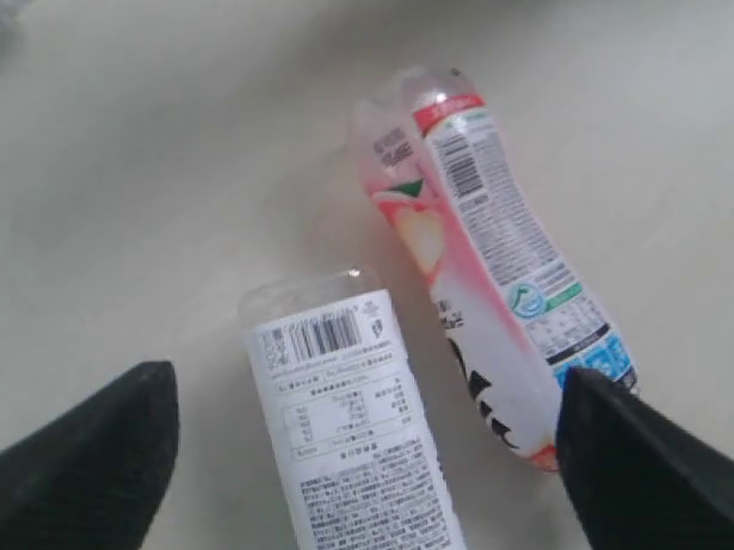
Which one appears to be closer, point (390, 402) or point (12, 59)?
point (390, 402)

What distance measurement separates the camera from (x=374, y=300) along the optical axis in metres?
0.227

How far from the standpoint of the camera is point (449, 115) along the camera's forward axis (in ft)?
0.756

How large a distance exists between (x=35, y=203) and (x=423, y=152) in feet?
0.630

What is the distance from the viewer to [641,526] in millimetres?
91

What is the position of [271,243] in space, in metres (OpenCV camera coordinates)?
(-0.047, -0.015, 0.287)

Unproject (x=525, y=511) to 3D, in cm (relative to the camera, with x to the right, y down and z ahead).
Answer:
(7.3, 10.8, 27.7)

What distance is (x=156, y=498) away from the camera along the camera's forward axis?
112 mm

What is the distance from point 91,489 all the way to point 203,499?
0.661ft

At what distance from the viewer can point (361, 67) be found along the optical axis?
11.80 inches

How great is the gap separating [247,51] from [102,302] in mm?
144

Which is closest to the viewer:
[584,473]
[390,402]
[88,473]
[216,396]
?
[88,473]

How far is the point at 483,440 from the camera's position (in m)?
0.279

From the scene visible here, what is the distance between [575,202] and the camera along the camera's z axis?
0.965 ft

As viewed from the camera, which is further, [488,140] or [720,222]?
[720,222]

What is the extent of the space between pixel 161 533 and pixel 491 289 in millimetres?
183

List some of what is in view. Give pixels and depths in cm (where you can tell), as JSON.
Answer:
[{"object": "clear white-label plastic bottle", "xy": [355, 451]}, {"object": "pink-label bottle", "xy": [491, 247], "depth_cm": 22.8}]

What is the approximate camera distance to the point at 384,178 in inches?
9.40
